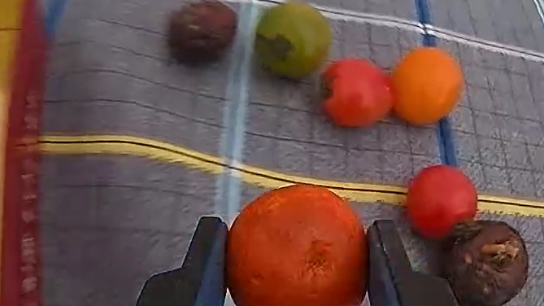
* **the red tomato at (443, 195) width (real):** 3.0 cm
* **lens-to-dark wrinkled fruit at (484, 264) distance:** 18.3 cm
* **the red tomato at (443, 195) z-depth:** 19.5 cm
